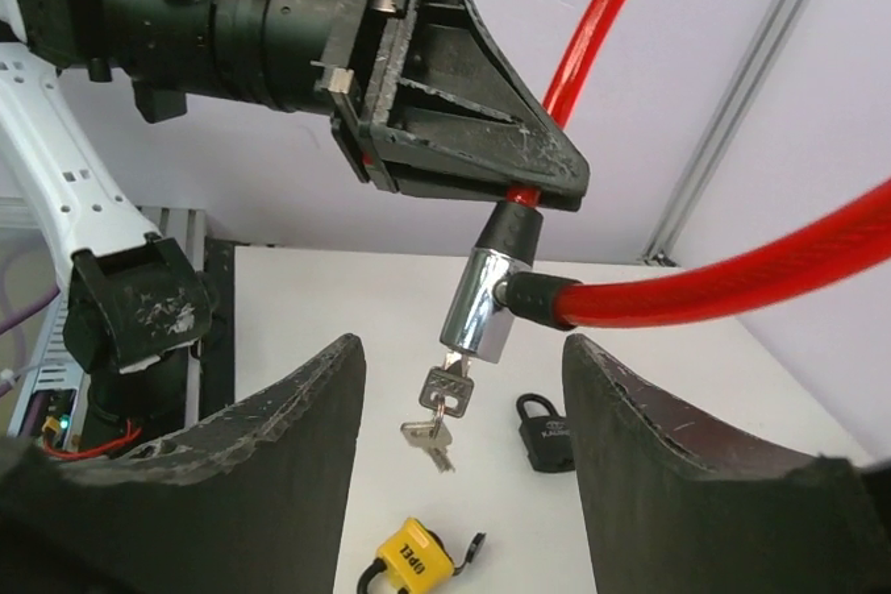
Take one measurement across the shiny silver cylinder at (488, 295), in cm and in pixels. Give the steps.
Real size ≈ 3.8 cm
Edges: (467, 355), (503, 255)
Size in the image = √((503 − 467)² + (355 − 255)²) = 106 px
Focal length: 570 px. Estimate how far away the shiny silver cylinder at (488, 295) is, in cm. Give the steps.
Depth = focal length × real size ÷ size in the image = 570 × 3.8 ÷ 106 = 20.4 cm
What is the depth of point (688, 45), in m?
0.775
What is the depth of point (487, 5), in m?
0.661
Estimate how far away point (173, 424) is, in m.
0.445
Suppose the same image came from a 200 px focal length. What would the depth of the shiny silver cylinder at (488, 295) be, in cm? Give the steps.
Depth = focal length × real size ÷ size in the image = 200 × 3.8 ÷ 106 = 7.2 cm
